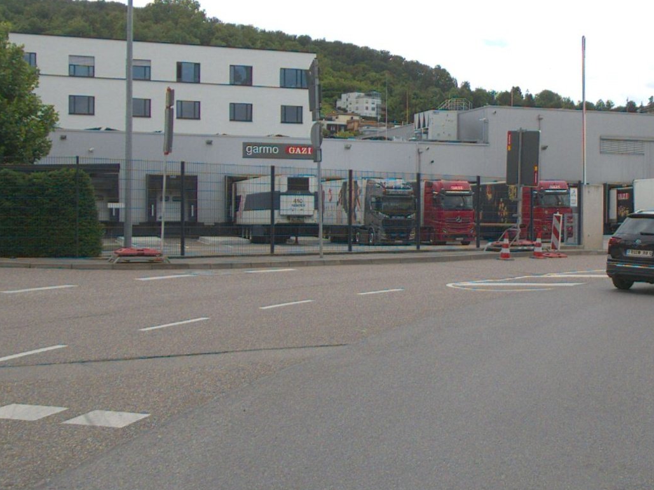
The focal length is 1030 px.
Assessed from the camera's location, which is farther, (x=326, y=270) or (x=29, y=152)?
(x=29, y=152)

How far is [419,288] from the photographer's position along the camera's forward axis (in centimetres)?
1945

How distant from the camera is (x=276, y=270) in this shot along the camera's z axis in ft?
74.0

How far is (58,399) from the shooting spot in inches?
325

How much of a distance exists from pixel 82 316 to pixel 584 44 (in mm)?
24587

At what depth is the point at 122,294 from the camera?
16789 mm

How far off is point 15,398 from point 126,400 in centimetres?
87

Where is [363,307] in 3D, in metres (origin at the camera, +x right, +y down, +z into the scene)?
(0.56, 0.91, 15.71)

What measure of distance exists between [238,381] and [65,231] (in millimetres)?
14388

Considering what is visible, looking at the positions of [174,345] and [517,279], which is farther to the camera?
[517,279]

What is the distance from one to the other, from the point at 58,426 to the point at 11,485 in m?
1.46

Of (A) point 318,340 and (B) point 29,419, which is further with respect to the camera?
(A) point 318,340

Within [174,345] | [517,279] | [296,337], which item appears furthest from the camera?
[517,279]

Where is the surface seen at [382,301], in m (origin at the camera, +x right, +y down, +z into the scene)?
(0.92, 0.88, 16.77)

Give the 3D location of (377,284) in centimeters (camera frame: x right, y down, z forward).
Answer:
(99, 73, 1987)

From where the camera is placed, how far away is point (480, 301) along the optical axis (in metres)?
17.0

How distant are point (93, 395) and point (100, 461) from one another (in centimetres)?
225

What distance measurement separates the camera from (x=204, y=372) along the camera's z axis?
381 inches

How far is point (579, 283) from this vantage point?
21.6m

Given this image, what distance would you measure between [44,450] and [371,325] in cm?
721

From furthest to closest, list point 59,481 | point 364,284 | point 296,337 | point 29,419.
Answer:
point 364,284, point 296,337, point 29,419, point 59,481

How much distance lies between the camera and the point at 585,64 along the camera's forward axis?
34.2 m

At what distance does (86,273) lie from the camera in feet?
66.9
